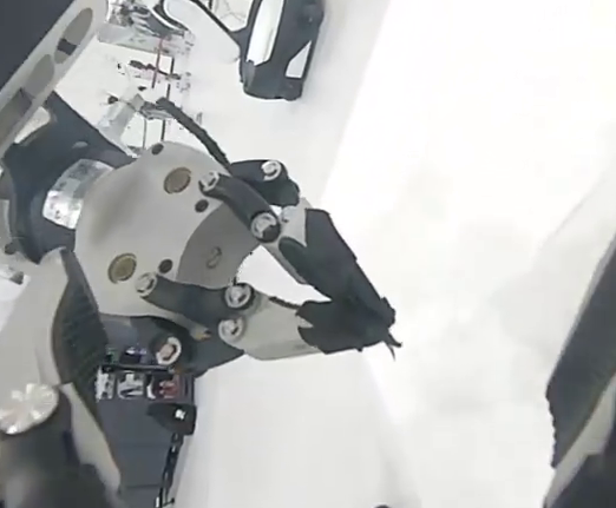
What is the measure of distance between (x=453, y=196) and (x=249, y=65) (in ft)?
8.889

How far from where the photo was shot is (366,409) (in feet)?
1.509

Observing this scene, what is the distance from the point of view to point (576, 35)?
27.8 centimetres

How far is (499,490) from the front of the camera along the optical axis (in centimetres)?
30.4

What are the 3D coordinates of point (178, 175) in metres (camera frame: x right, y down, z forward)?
(-0.050, -0.032, 0.207)

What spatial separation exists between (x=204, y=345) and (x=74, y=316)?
0.084 metres

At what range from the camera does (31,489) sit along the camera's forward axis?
7.7cm

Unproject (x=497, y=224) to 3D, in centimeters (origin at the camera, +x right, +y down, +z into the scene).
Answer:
(12.1, -2.0, 32.5)

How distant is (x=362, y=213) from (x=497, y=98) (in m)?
0.191

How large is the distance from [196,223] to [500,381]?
0.211 m

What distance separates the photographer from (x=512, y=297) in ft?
1.008

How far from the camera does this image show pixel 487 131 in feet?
1.120

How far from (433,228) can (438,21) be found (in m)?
0.175

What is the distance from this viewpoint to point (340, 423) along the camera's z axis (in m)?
0.502

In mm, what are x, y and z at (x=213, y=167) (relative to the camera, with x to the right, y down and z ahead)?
(-36, -35, 206)

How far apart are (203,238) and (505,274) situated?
0.200 meters

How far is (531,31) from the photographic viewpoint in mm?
313

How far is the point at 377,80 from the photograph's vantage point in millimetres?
506
